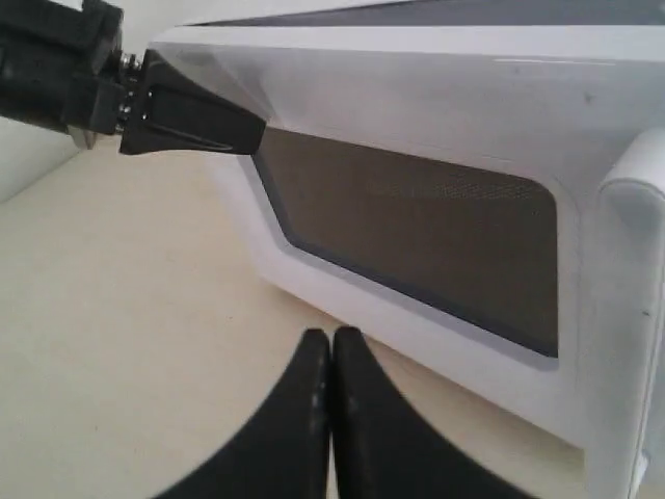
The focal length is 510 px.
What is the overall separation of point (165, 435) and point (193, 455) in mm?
29

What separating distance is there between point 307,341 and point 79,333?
0.40 meters

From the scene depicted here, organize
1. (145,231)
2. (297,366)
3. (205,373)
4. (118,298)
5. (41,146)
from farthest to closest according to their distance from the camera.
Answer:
(41,146) → (145,231) → (118,298) → (205,373) → (297,366)

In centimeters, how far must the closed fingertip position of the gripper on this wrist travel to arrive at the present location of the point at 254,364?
26.5

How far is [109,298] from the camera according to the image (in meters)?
0.47

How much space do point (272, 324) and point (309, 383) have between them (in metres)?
0.31

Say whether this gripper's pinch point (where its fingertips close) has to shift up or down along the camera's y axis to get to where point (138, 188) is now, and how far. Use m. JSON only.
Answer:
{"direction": "up", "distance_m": 0.079}

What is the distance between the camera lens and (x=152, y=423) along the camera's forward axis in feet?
1.16

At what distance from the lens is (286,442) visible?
72mm

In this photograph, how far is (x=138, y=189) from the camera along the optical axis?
2.044ft

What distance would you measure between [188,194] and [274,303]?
22.8 centimetres

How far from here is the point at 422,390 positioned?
1.167ft

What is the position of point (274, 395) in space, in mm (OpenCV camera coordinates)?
(-9, 28, 87)

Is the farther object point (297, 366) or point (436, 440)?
point (297, 366)

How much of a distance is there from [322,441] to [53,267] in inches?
21.06

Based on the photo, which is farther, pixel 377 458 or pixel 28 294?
pixel 28 294

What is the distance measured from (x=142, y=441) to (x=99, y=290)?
0.598 feet

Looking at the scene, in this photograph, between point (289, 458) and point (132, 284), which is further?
point (132, 284)

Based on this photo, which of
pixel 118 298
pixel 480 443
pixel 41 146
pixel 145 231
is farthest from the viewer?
pixel 41 146

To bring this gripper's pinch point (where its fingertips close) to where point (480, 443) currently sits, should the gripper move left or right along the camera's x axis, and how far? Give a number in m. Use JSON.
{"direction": "right", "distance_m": 0.093}

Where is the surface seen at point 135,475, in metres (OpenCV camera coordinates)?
(-0.122, 0.156, 0.325)

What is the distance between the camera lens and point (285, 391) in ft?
0.29

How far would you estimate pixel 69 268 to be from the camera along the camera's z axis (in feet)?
1.72

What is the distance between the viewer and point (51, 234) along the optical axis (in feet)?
1.94

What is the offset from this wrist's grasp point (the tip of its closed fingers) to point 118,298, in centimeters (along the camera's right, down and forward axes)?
(-18.9, 3.2, 34.3)

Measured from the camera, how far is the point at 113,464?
0.34 m

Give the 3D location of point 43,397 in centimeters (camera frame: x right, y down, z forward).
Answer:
(-21.8, 12.9, 39.3)
